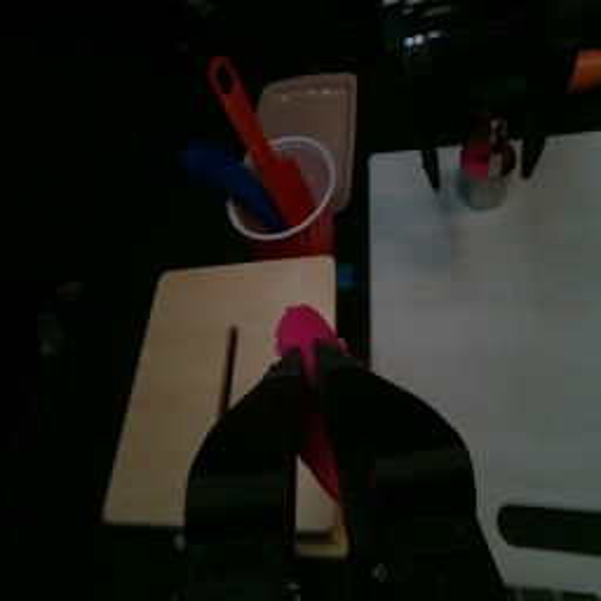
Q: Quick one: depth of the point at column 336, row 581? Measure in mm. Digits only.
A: 282
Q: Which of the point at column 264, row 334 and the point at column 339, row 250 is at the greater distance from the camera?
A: point at column 339, row 250
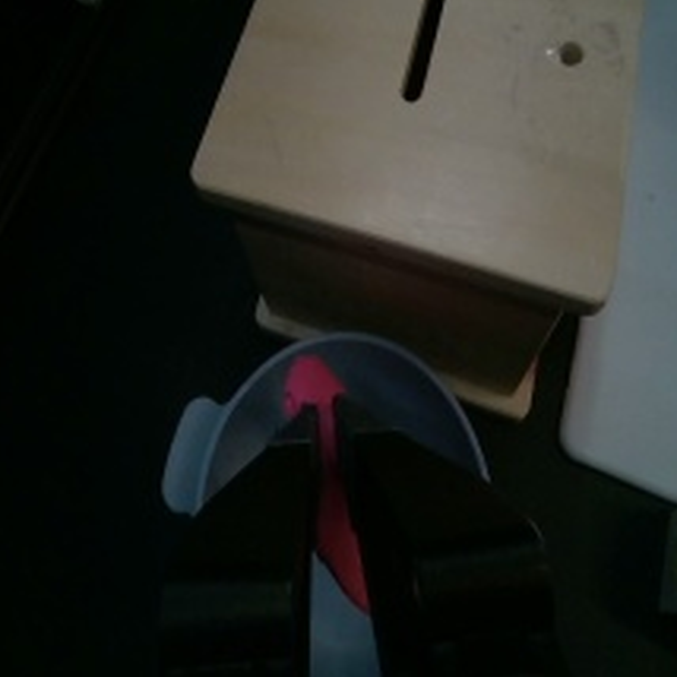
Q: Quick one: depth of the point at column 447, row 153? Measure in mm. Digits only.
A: 176
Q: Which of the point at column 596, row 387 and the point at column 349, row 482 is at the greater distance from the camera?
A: point at column 596, row 387
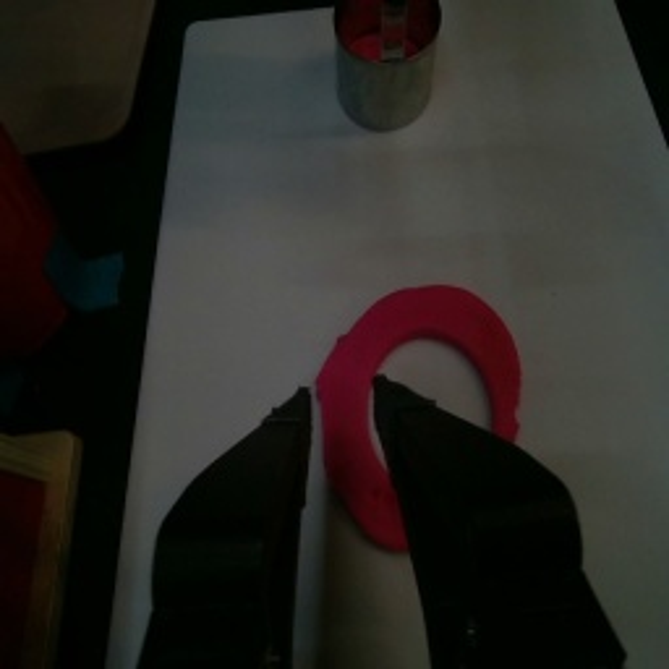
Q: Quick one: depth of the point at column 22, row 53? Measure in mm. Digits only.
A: 260
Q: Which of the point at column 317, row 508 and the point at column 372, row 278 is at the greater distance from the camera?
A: point at column 372, row 278
